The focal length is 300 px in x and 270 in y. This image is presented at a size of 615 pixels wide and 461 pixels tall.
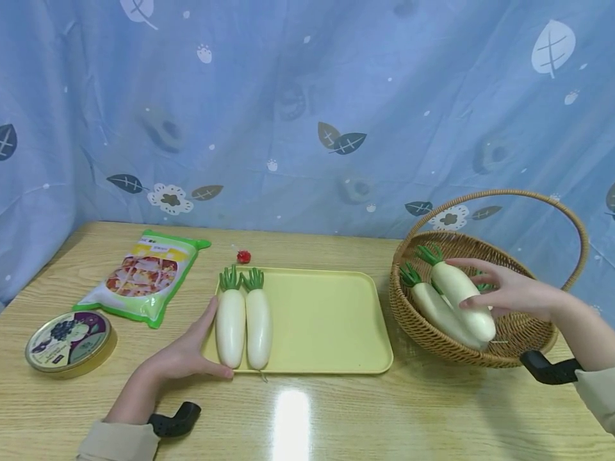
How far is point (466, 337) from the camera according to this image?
40.9 cm

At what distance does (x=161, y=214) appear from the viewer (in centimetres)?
66.9

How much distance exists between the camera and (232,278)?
1.796 feet

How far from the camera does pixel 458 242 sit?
604mm

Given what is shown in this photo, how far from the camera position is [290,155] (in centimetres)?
56.3

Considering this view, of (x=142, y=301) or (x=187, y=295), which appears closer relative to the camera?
(x=142, y=301)

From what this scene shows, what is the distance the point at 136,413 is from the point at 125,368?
0.411ft

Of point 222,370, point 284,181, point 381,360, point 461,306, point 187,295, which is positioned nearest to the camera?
point 461,306

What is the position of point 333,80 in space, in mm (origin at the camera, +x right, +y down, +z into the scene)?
(41, -262, 471)

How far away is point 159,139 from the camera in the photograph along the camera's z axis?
0.537 meters

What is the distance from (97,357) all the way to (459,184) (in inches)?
28.39

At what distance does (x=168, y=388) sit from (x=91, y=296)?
21.6cm

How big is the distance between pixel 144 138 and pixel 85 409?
0.465 metres

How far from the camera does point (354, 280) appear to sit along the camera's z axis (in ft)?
1.973

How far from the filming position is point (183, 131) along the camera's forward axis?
0.529 m

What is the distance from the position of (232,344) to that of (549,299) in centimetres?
41.6

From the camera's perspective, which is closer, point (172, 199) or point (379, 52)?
point (379, 52)

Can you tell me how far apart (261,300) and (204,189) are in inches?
11.16

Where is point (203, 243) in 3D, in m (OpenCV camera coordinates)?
(-0.216, 0.031, 0.626)

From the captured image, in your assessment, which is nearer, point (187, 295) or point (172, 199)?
point (187, 295)

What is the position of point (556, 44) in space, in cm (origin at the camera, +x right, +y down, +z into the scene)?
(37.4, -30.9, 44.2)

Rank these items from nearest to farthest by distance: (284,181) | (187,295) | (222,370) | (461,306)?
1. (461,306)
2. (222,370)
3. (187,295)
4. (284,181)

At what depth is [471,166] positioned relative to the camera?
0.594 metres
